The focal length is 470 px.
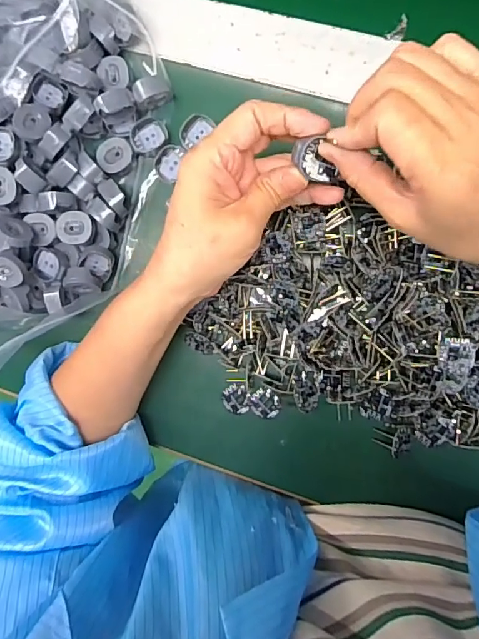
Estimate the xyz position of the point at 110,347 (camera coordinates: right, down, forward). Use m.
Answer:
(-0.085, 0.018, 0.309)

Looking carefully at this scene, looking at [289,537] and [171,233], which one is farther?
[289,537]

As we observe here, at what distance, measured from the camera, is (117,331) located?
11.96 inches

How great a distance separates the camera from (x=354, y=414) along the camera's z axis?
14.10 inches

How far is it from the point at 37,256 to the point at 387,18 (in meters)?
0.320

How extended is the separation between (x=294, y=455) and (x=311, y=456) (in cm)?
1.3

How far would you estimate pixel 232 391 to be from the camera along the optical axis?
371 mm

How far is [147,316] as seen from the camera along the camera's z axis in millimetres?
289

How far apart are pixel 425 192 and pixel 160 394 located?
24.8cm

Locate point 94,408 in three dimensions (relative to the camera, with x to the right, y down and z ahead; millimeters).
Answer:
(-102, 63, 330)

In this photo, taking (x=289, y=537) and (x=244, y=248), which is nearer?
(x=244, y=248)

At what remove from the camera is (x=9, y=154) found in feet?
1.161

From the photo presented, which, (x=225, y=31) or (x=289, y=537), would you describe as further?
(x=225, y=31)

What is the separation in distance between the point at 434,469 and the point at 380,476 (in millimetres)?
39

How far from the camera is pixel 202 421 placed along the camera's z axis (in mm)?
375

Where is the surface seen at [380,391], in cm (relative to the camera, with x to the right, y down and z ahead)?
(10.3, 5.3, 34.3)

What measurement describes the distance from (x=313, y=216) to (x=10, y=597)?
306 millimetres

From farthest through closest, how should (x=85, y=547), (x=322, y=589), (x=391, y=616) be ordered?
(x=85, y=547) → (x=322, y=589) → (x=391, y=616)

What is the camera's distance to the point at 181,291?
28.3cm

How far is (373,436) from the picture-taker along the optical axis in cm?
35.5

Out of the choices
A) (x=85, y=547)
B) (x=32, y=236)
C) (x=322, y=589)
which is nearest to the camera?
(x=322, y=589)

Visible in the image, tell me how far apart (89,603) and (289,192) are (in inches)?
10.56

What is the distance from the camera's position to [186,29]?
1.176 feet
